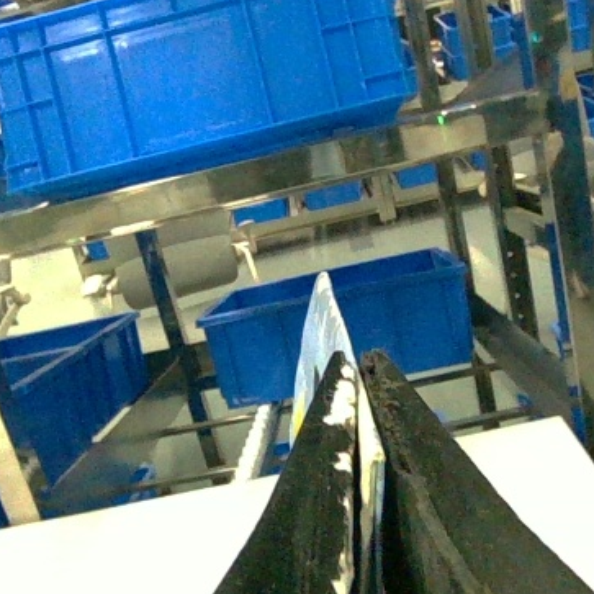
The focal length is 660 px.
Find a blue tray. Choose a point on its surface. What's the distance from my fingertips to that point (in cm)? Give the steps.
Where the fingertips would meet: pixel (356, 374), depth ~ 10.0 cm
Blue tray: pixel (269, 53), depth ~ 60.8 cm
Ahead = object depth - fingertip depth = 60.8 - 10.0 = 50.8 cm
Right of the fingertips ~ -3.6 cm
Down from the fingertips ~ -18.1 cm
Distance = sqrt(ahead**2 + right**2 + down**2) = sqrt(50.8**2 + (-3.6)**2 + (-18.1)**2) = 54.0 cm
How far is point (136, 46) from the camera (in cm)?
61.5
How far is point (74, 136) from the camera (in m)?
0.627
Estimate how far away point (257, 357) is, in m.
1.088
